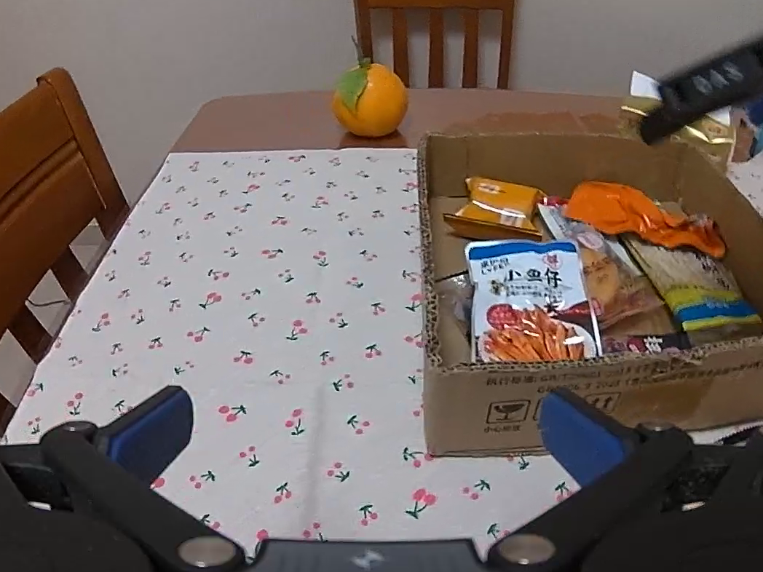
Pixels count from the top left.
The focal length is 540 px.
Which side of the image would the cardboard box located at <628, 386> move toward on its way to the orange fruit located at <370, 102>, the left or the right? Answer: left
If the cardboard box located at <628, 386> were slid to the orange fruit located at <370, 102>, which way would it move in the image, down or up? Answer: up
what's the camera-frame offset from the blue-white fish snack pack located at <530, 303> to the orange fruit located at <370, 102> (left/right, up/down, forward/back)? In cm, please. Answer: left: 9.4, up: 18.7, forward: 22.5
Hey, the place where the orange foil pack located at <635, 212> is: how would the blue-white fish snack pack located at <530, 303> have to move to get there, in the camera's left/right, up/down and forward/back? In cm, please. Answer: right: 10.7, up: 6.3, forward: 6.4
In comparison to the cardboard box located at <628, 386>, how is the yellow pack located at <501, 208> placed relative to the camera: closer or farther? Answer: farther
The orange foil pack located at <635, 212> stays put; if you carried the yellow pack located at <501, 208> there, would you move it right or left across the image? Answer: right
With the gripper camera view in mind, would the orange fruit located at <370, 102> be wider than 10 centimetres? Answer: No.
